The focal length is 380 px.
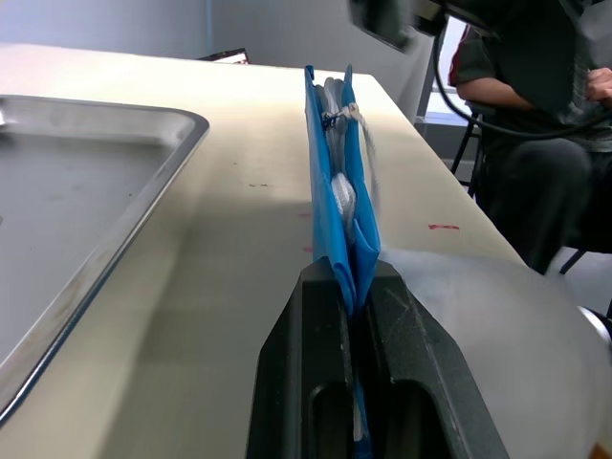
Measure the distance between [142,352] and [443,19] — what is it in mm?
194

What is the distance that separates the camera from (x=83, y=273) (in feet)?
0.462

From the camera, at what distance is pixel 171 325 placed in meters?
0.152

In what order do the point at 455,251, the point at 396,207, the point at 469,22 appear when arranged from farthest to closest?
the point at 396,207 > the point at 455,251 > the point at 469,22

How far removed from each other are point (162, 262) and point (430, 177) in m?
0.218

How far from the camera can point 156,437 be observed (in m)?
0.114

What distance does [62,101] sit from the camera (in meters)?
0.299

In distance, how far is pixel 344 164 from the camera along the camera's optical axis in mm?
112

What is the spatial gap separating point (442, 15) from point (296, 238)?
0.130 metres

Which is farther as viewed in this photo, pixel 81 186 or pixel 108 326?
pixel 81 186

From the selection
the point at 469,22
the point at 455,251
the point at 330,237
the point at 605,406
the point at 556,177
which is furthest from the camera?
the point at 556,177

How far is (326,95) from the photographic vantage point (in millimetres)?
147

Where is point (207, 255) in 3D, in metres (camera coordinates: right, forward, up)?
(-0.051, 0.192, -0.013)

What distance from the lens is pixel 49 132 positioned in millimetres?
314

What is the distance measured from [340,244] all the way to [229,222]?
15.2 centimetres

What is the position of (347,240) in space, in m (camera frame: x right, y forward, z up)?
(0.009, 0.085, -0.002)

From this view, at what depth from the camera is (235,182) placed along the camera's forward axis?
10.48 inches

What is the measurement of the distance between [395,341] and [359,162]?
0.198ft

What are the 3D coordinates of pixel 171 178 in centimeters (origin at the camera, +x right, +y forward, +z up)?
(-7.7, 21.3, 3.0)

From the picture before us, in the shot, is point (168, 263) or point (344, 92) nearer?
point (344, 92)

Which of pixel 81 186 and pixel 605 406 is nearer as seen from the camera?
pixel 605 406

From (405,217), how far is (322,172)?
154 millimetres

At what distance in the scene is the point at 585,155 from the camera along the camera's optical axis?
85.6cm
